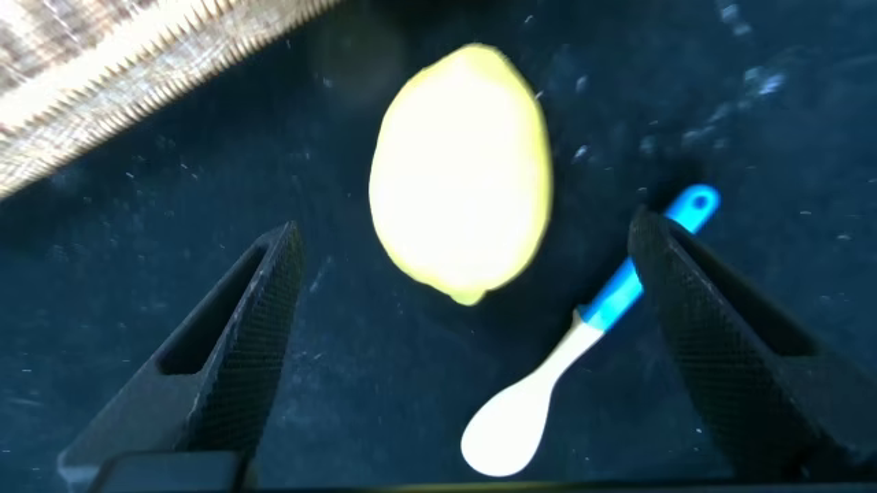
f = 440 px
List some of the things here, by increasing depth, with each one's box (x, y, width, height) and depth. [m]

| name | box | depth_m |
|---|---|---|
| beige woven mat | [0, 0, 337, 199] | 0.114 |
| yellow lemon | [369, 44, 183, 261] | 0.138 |
| blue and white spoon | [460, 185, 261, 292] | 0.234 |

